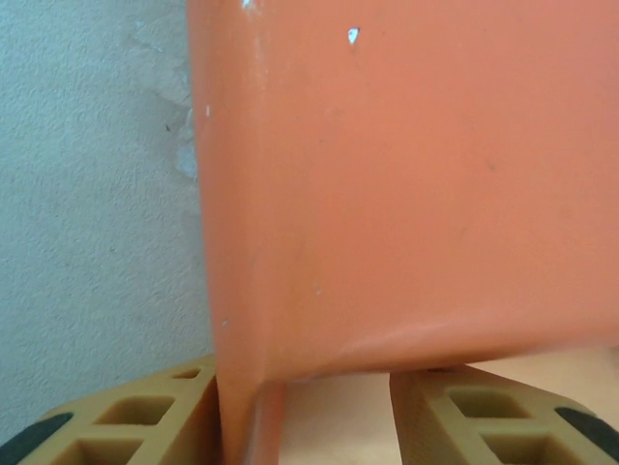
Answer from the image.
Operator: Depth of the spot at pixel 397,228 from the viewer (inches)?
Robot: 2.4
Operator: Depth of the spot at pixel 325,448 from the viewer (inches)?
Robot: 4.6
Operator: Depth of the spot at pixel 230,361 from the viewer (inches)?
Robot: 2.4
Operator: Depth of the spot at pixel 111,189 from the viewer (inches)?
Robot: 4.6
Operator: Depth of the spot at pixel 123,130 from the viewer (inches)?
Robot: 4.8
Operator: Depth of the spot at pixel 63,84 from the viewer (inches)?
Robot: 4.7
